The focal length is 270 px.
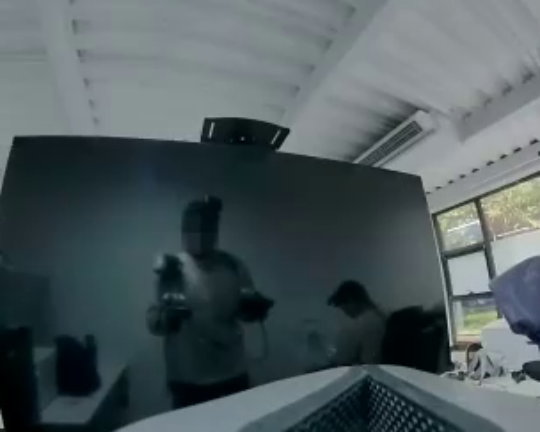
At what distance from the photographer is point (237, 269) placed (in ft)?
1.75

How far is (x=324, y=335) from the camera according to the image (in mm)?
540

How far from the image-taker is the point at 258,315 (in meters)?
0.51

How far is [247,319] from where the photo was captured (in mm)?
504
